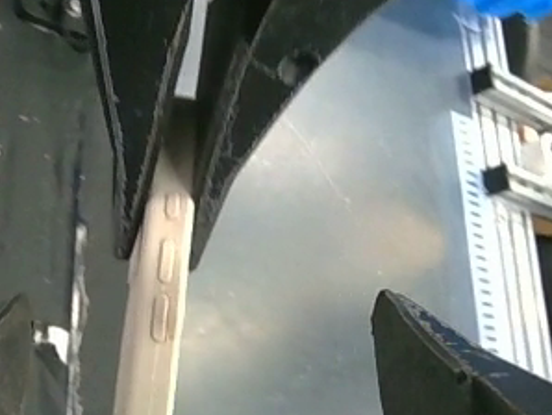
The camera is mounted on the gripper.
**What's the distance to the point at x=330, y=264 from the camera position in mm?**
559

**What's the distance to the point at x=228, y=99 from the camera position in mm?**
160

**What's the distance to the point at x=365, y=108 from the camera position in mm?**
645

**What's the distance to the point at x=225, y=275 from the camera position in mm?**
486

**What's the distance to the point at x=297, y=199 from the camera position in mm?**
553

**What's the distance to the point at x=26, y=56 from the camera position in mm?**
425

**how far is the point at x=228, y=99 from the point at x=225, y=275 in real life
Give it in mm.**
334

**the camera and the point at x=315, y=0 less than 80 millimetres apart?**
no

